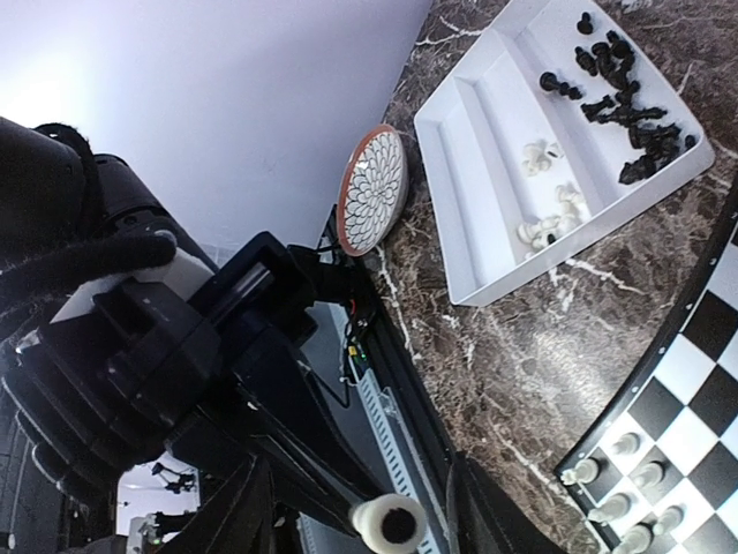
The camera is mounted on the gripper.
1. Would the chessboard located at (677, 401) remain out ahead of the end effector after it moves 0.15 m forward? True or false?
false
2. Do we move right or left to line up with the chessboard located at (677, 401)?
right
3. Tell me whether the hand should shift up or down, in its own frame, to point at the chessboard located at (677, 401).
down
